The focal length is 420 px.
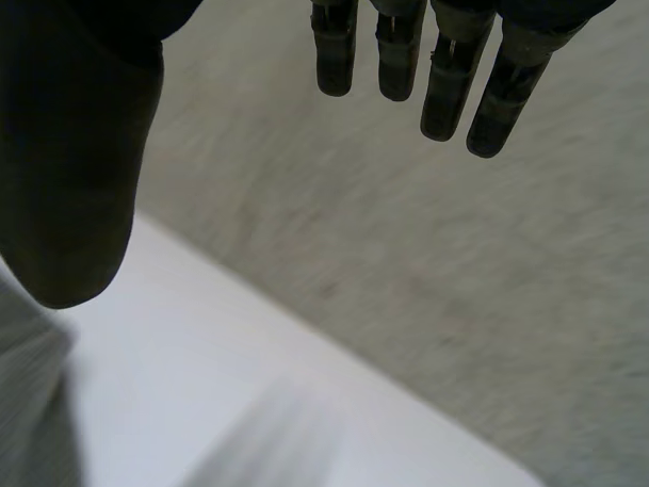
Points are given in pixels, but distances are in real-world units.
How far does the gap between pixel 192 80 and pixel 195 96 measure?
0.089 ft

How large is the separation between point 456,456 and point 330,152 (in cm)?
47.4

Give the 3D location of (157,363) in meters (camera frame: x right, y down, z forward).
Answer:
(-0.190, 0.137, 0.472)

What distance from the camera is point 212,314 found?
60.6 cm

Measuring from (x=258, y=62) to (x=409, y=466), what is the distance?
2.039 ft

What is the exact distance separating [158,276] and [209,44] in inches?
15.47

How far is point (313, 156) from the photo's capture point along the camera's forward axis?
67.1cm

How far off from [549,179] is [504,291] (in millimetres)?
170

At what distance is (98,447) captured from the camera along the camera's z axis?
0.359 m

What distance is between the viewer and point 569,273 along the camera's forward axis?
23.46 inches

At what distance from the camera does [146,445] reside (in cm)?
38.0

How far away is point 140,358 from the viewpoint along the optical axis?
466 mm

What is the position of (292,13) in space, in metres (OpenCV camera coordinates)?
(-0.050, -0.360, 0.651)

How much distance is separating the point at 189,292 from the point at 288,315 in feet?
0.552

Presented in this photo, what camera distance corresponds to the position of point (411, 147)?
0.630 m

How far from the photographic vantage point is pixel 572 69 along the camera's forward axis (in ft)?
1.846

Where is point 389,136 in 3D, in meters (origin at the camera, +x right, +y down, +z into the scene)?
(0.098, -0.161, 0.637)

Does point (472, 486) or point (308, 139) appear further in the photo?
point (308, 139)

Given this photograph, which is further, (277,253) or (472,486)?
(277,253)

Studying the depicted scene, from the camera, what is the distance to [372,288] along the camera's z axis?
26.54 inches
